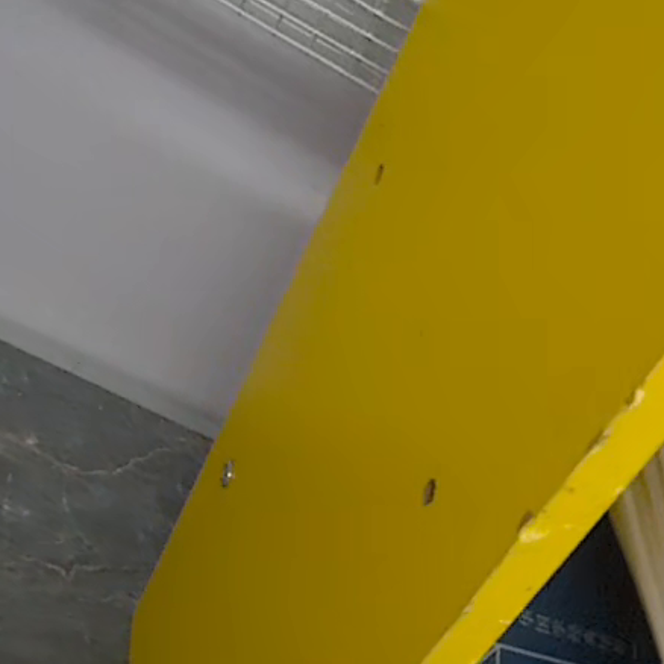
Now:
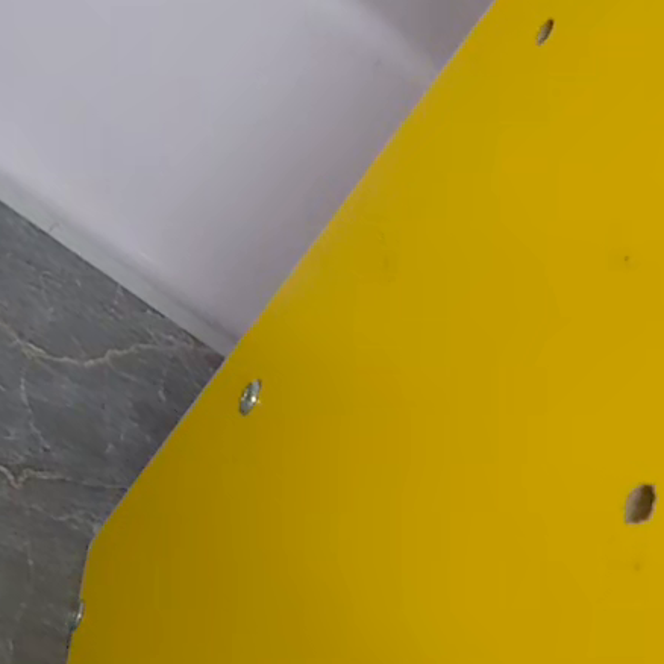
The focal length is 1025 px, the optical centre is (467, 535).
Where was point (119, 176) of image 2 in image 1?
[121, 314]
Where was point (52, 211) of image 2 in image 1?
[71, 353]
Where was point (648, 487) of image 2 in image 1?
[432, 479]
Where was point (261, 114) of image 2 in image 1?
[227, 243]
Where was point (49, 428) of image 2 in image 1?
[89, 529]
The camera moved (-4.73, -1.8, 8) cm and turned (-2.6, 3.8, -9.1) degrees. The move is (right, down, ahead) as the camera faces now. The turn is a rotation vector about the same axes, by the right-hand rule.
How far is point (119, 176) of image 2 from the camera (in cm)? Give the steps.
Same point in image 1: (121, 314)
Lens distortion: small, but non-square pixels can throw off triangulation
Depth ≈ 49.6 cm
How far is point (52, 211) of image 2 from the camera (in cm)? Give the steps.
Same point in image 1: (71, 353)
Lens distortion: small, but non-square pixels can throw off triangulation
Depth ≈ 49.2 cm
